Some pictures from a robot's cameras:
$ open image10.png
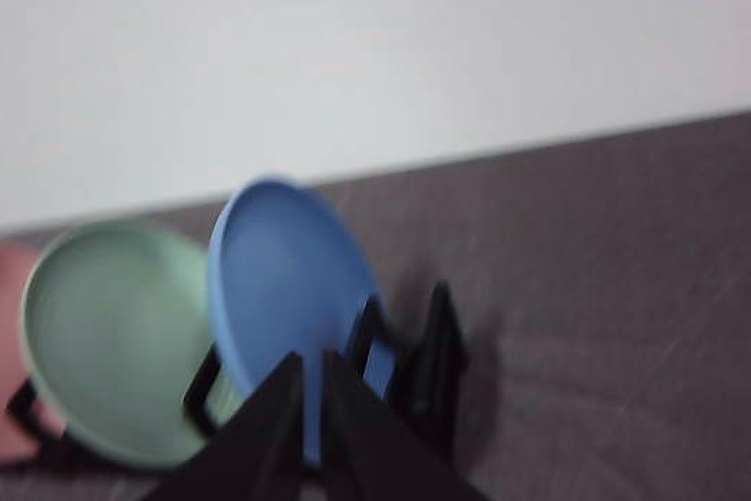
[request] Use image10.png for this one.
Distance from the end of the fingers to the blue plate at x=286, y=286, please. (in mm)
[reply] 323 mm
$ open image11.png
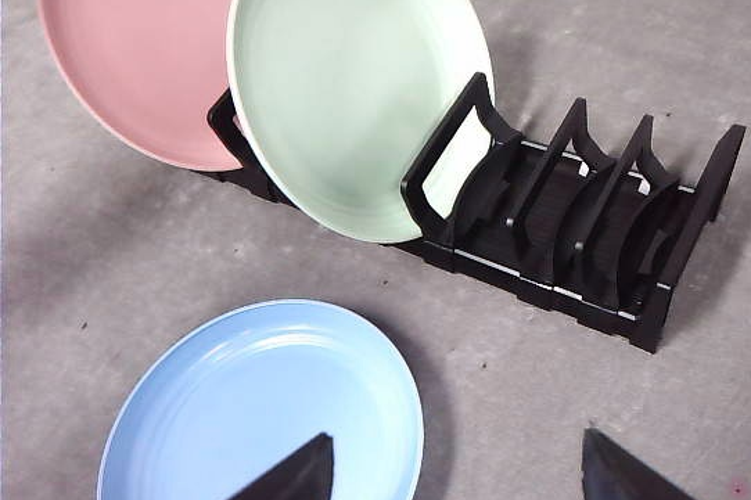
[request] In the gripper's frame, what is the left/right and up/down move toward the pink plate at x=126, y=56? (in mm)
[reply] left 231 mm, then up 74 mm
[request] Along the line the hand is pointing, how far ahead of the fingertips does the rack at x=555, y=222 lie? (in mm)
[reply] 301 mm
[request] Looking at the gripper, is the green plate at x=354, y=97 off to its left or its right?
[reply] left
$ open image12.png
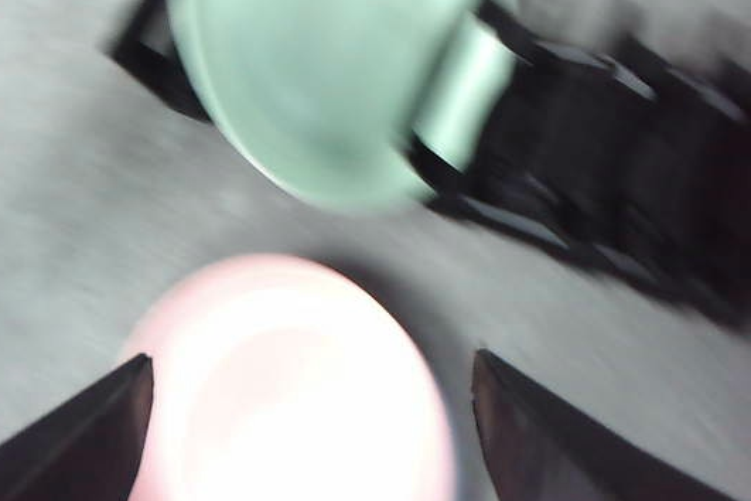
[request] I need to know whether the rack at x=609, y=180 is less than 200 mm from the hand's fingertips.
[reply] no
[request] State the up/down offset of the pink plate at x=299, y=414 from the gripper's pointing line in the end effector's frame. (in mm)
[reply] down 165 mm
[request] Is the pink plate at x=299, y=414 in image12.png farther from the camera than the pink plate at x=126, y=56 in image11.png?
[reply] no
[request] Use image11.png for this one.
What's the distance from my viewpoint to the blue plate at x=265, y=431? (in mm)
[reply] 395 mm
